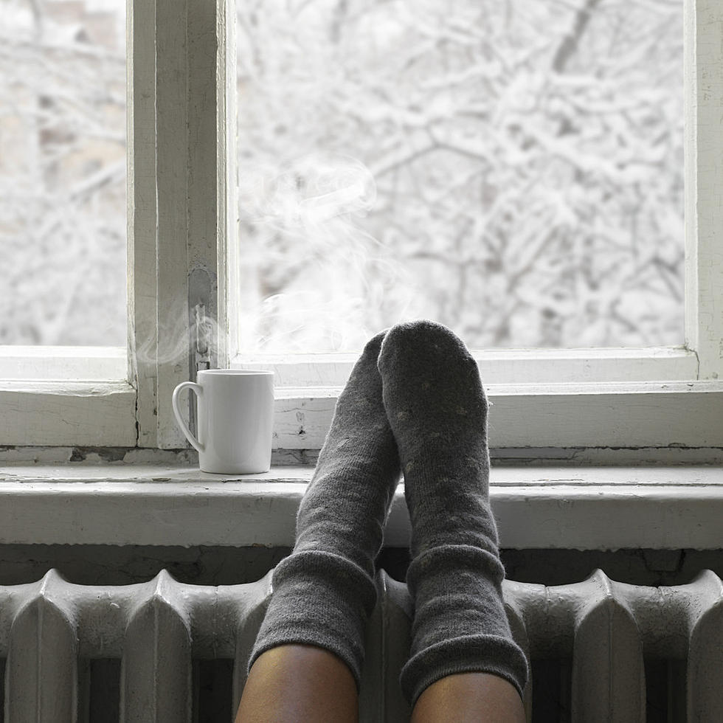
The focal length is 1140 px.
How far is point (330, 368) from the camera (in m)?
1.197
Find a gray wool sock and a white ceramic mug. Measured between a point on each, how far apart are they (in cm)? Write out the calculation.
Gray wool sock: pixel (446, 510), depth ≈ 97.3 cm
White ceramic mug: pixel (231, 420), depth ≈ 105.5 cm
Offset across the image ≈ 20.7 cm
Depth offset = 105.5 − 97.3 = 8.2 cm
Straight-line distance = √(offset across the image² + depth offset²) = √(20.7² + 8.2²) = 22.3 cm
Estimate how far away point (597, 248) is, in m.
1.249
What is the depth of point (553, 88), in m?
1.234
